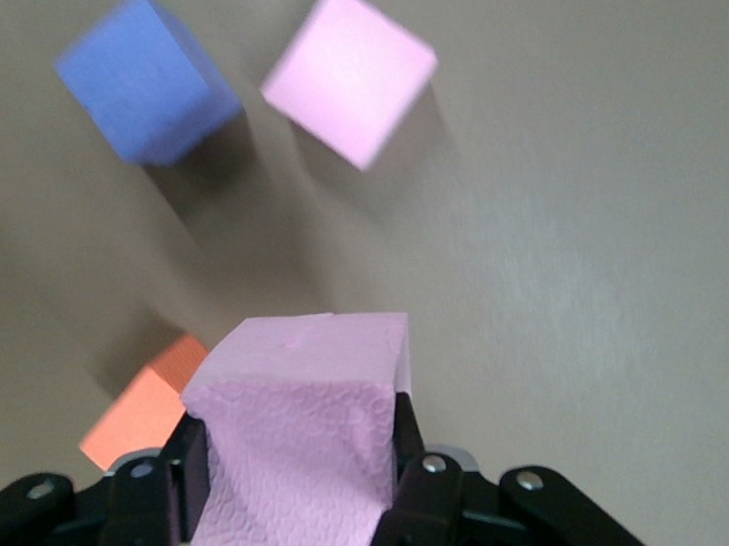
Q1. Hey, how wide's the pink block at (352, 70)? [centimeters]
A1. Approximately 6.2 centimeters.

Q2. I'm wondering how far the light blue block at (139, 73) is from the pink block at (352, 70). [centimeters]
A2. It's about 10.3 centimeters.

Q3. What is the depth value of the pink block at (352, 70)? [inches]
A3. Depth: 9.5 inches.

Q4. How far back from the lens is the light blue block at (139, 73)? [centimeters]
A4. Around 25.1 centimeters.

